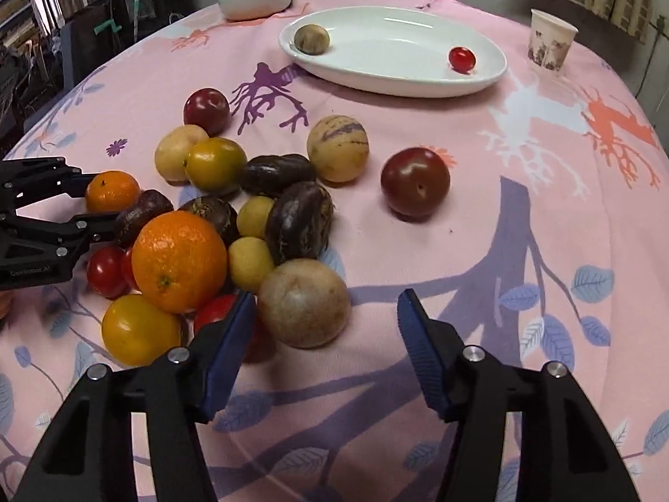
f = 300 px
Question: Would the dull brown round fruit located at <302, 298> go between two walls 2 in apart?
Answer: Yes.

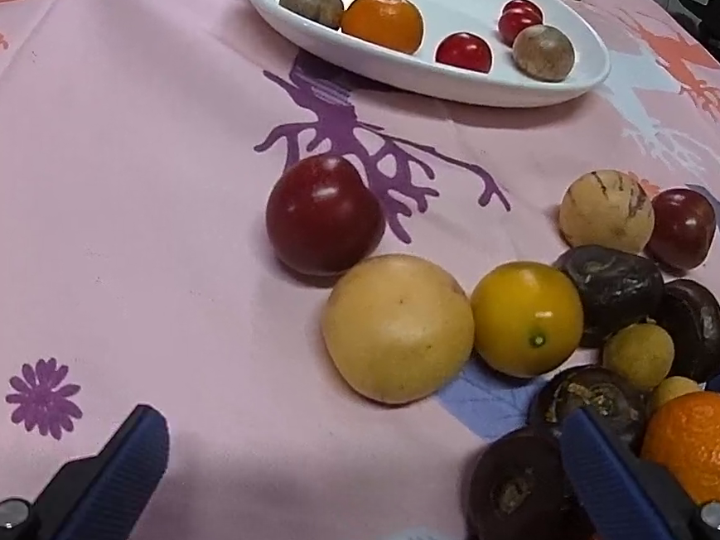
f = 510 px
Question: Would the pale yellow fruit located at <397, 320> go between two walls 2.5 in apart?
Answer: Yes.

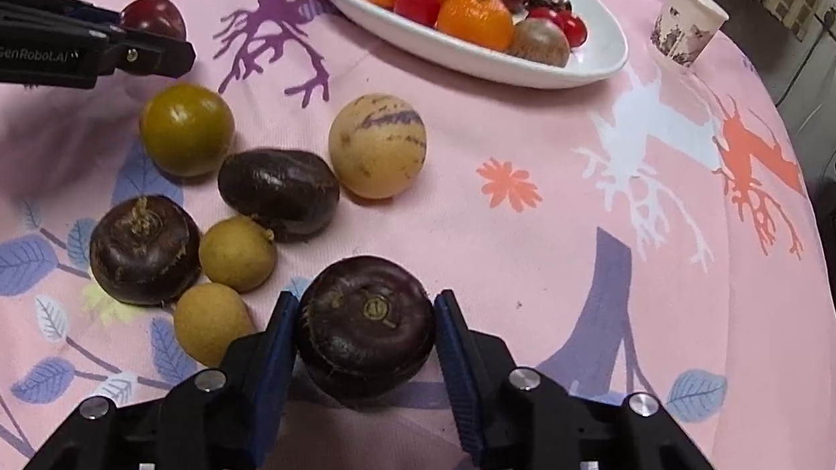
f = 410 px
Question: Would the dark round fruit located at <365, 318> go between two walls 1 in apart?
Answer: No.

